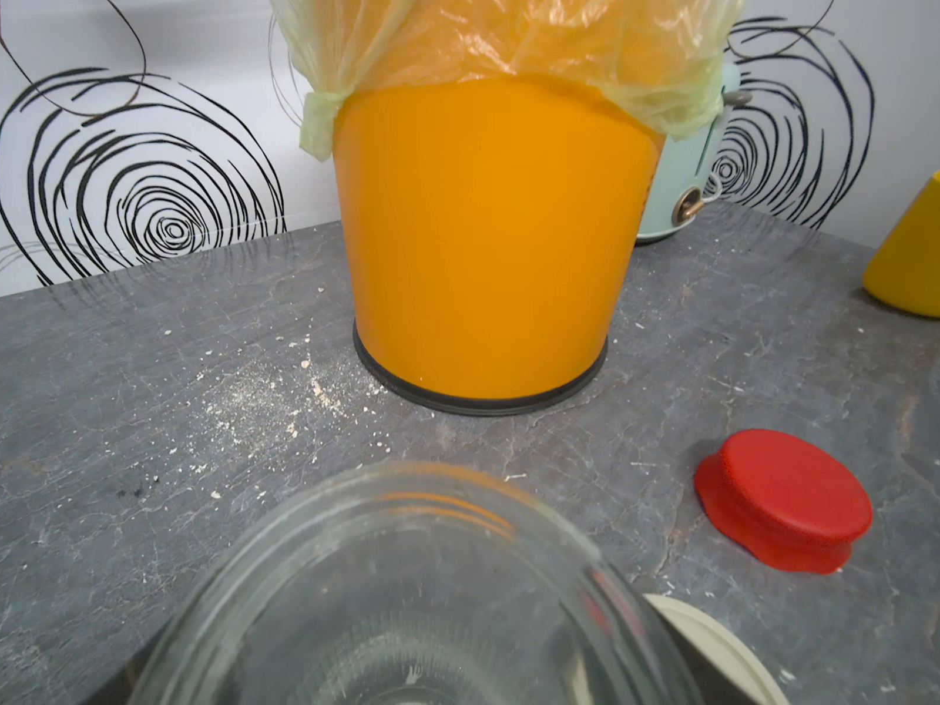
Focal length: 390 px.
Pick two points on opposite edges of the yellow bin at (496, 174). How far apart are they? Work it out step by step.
Physical size ≈ 19.8 cm
Opposite edges: (491, 79), (522, 412)
Apparent size = √((522 − 491)² + (412 − 79)²) = 334 px
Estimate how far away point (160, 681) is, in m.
0.063
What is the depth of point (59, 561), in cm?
22.7
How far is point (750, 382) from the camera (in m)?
0.306
